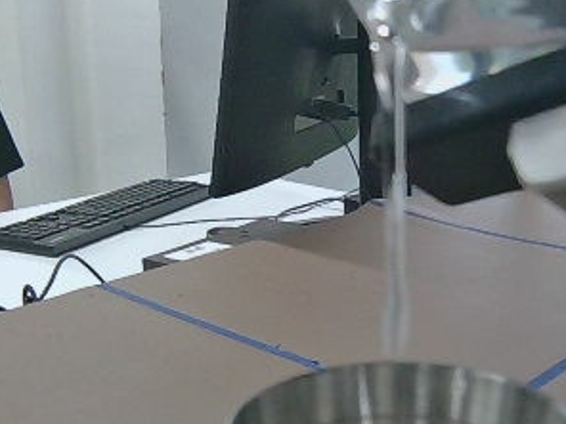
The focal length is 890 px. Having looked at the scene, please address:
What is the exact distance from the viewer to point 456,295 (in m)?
0.778

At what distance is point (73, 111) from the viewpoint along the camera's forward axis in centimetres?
270.5

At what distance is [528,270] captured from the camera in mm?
852

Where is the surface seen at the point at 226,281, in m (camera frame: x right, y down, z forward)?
(-0.052, 0.064, 0.817)

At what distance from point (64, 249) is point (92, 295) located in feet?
1.672

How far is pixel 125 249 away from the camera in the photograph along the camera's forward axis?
1.286 metres

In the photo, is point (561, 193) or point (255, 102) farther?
point (255, 102)

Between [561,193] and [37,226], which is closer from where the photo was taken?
[561,193]

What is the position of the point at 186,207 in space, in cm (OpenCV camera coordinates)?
(-16.5, -0.7, 154.0)

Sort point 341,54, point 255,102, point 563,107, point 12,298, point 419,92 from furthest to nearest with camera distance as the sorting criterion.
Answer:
point 341,54, point 12,298, point 255,102, point 419,92, point 563,107

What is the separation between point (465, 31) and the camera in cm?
15.7

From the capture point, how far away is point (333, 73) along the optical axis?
1.202 metres

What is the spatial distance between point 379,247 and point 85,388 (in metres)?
0.409

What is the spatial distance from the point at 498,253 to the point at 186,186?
82.4 centimetres

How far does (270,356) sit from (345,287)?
172mm

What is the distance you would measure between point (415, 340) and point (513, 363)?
0.078 meters

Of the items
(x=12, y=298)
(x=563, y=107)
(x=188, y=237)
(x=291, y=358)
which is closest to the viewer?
(x=563, y=107)

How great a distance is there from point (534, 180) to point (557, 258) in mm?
776

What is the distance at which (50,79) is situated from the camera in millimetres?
2657

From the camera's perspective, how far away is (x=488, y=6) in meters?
0.152

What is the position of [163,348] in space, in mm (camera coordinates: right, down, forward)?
(-89, 103, 667)

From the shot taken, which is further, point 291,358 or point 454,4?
point 291,358

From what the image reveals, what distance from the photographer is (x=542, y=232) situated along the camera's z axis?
985 mm
